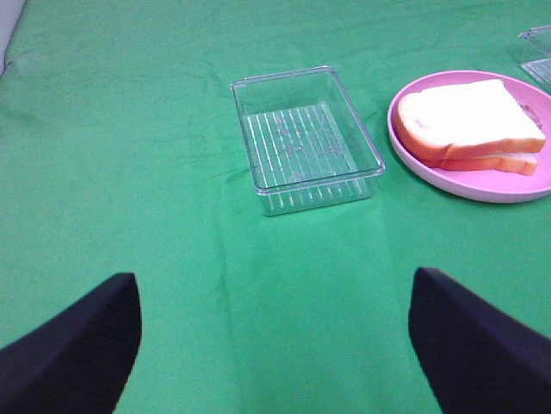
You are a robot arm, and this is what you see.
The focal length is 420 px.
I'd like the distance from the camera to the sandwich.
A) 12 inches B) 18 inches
B)

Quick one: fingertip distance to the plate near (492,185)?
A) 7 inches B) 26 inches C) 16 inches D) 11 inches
C)

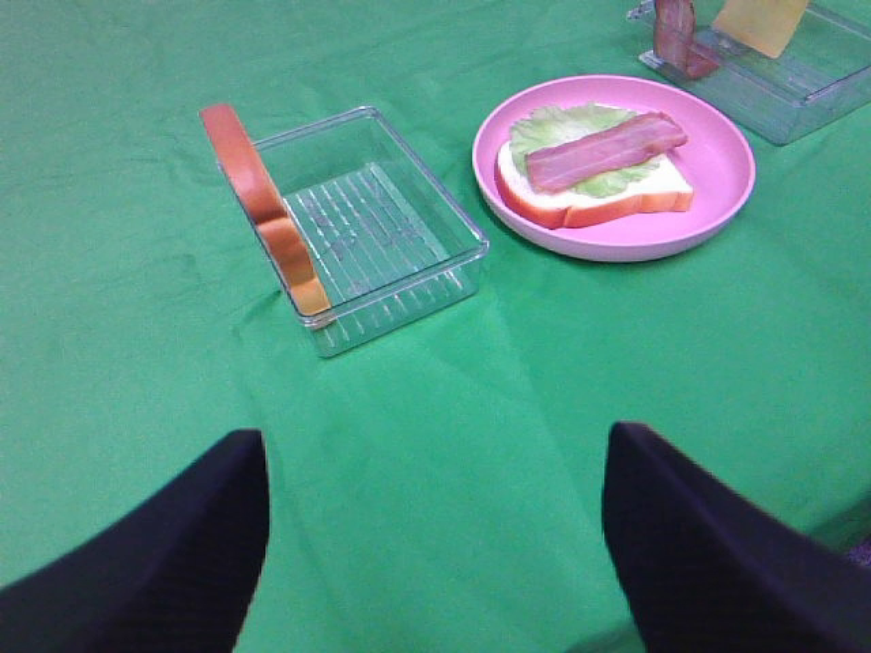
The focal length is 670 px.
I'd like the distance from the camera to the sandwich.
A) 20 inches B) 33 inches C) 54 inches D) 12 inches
A)

